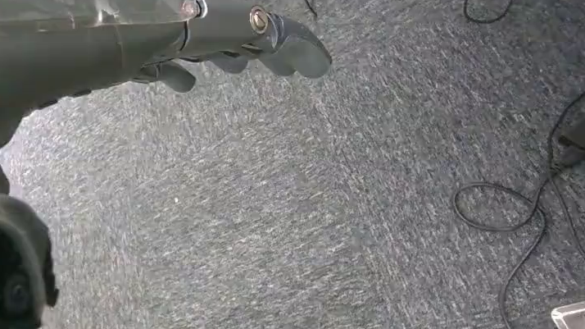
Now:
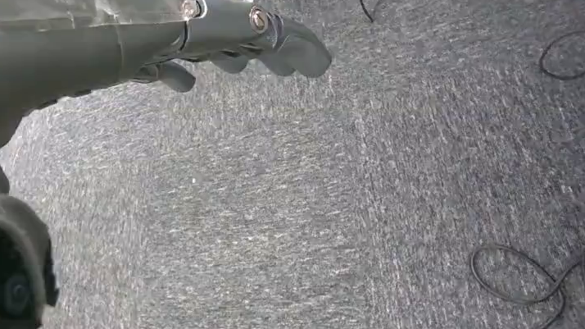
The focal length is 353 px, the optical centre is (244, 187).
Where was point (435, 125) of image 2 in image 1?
[389, 90]
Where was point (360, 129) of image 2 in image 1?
[322, 111]
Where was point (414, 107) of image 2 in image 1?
[366, 78]
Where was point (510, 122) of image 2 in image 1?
[454, 71]
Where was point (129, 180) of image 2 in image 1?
[112, 217]
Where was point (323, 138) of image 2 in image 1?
[289, 128]
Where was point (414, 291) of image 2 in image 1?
[410, 247]
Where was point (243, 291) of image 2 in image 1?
[249, 293]
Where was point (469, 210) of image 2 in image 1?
[440, 158]
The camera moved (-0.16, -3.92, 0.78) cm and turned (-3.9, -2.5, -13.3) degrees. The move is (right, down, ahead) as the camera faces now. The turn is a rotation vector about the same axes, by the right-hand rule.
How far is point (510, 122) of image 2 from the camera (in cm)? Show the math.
Same point in image 1: (454, 71)
Lens distortion: small
Without the rotation = (454, 71) rotated by (3.9, 2.5, 13.3) degrees = (505, 97)
Disparity in y = 97 − 122 = -25 px
Pixels from centre = 97 − 187 = -90 px
Depth = (focal length × move down − pixels from centre × move ahead) ÷ disparity = (353 × (-3.92) − (-90) × 0.78) ÷ (-25) = (-1383.76 − (-70.2)) ÷ (-25) = -1313.56 ÷ (-25) = 52.5 cm
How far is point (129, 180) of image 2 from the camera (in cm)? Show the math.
Same point in image 1: (112, 217)
Lens distortion: small
Without the rotation = (112, 217) rotated by (3.9, 2.5, 13.3) degrees = (129, 164)
Disparity in y = 164 − 180 = -16 px
Pixels from centre = 164 − 187 = -23 px
Depth = (focal length × move down − pixels from centre × move ahead) ÷ disparity = (353 × (-3.92) − (-23) × 0.78) ÷ (-16) = (-1383.76 − (-17.94)) ÷ (-16) = -1365.82 ÷ (-16) = 85.4 cm
